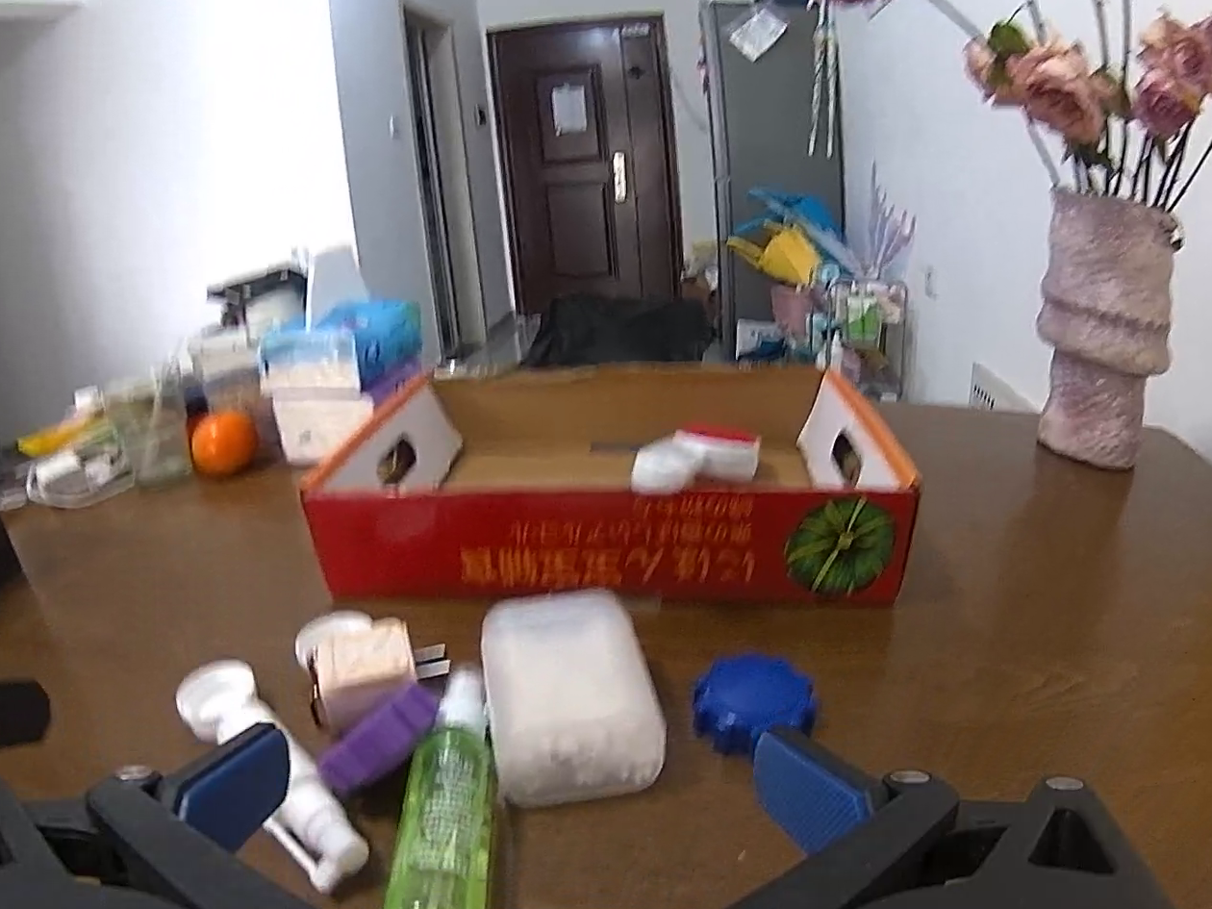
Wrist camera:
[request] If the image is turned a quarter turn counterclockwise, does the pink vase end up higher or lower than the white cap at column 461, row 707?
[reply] higher
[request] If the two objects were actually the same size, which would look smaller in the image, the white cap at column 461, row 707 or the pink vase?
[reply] the pink vase
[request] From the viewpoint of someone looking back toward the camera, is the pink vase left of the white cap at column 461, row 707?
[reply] yes
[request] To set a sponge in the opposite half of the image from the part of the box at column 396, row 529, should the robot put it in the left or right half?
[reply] right
